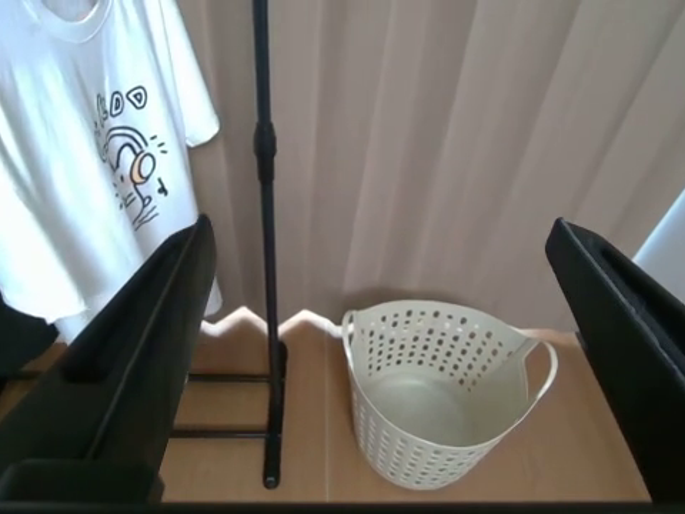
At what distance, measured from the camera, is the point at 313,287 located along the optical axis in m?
1.280

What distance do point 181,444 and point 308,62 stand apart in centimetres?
92.1

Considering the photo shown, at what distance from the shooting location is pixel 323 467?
109.5cm

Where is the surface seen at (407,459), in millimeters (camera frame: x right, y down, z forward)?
(134, 413, 935)

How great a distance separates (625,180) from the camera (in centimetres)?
105.4

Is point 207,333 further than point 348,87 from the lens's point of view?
Yes

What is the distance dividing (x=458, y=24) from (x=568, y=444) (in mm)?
1072

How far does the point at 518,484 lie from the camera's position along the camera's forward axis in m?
1.119

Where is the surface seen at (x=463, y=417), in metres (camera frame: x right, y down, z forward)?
(0.308, 0.409, 1.164)

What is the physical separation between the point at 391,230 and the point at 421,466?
532 millimetres

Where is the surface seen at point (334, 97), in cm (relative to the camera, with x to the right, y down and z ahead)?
(-1.4, -31.0, 90.3)

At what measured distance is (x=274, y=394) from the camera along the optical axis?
112.8 centimetres

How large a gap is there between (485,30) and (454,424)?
90.3cm

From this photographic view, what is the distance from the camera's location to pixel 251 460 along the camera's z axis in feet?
3.622

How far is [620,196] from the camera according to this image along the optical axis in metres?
1.082

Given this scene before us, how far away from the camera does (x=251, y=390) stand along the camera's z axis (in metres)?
1.222

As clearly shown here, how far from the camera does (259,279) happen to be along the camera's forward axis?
1270 mm

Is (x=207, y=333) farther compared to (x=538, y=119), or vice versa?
(x=207, y=333)

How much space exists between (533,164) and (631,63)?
0.850 ft

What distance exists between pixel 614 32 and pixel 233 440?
46.91 inches
